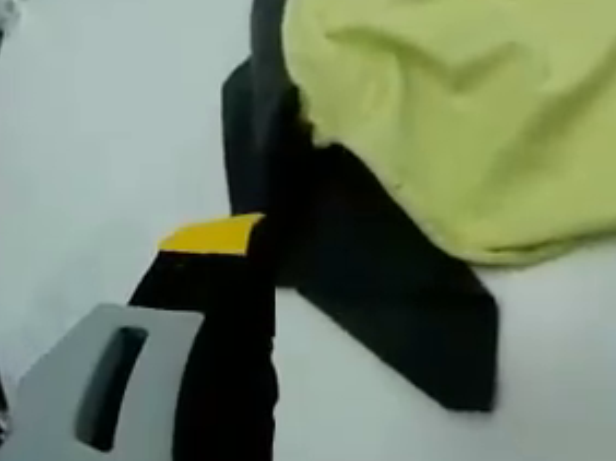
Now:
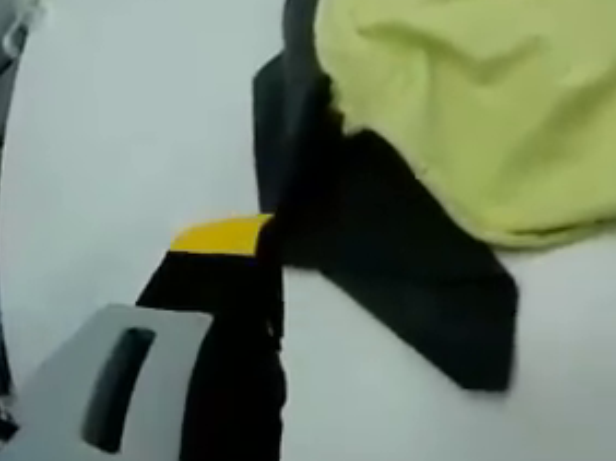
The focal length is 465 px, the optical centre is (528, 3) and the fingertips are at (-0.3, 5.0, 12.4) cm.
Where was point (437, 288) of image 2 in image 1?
[415, 307]
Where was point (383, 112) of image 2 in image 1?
[354, 123]
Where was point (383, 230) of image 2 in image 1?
[358, 247]
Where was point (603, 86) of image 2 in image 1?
[583, 93]
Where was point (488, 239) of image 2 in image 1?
[465, 257]
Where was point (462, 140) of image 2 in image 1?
[436, 153]
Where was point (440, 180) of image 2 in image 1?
[414, 196]
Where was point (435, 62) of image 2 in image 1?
[407, 68]
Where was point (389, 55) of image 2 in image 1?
[360, 61]
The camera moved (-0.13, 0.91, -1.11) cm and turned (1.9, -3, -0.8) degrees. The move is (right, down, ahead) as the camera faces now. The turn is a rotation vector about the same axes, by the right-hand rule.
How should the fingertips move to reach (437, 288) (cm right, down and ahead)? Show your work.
Same point in image 1: (415, 307)
Lens distortion: too large to triangulate
Estimated depth ≈ 16.1 cm
Right of the camera ≈ -3.7 cm
Down from the camera ≈ 11.6 cm
From the fingertips = (right, down, depth) − fingertips = (-3.7, 11.6, 16.1) − (-0.3, 5.0, 12.4) = (-3.4, 6.6, 3.7) cm
Between the fingers? no
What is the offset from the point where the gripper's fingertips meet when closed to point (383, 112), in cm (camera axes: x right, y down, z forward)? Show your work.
Same point in image 1: (354, 123)
Lens distortion: too large to triangulate
Estimated depth ≈ 23.4 cm
Right of the camera ≈ -7.7 cm
Down from the camera ≈ 5.8 cm
From the fingertips = (right, down, depth) − fingertips = (-7.7, 5.8, 23.4) − (-0.3, 5.0, 12.4) = (-7.4, 0.8, 11.0) cm
Between the fingers? no
